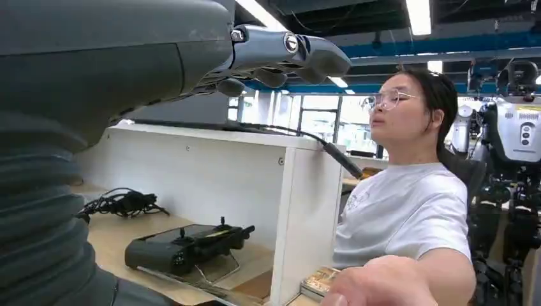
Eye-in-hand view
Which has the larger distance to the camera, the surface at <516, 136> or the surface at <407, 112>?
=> surface at <516, 136>
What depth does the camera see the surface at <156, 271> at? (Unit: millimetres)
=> 440
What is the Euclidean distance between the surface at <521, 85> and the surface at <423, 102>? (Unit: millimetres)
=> 1447
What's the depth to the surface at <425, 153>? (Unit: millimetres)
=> 729
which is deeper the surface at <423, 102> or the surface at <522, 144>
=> surface at <522, 144>
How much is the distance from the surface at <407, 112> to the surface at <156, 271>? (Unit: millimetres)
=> 665
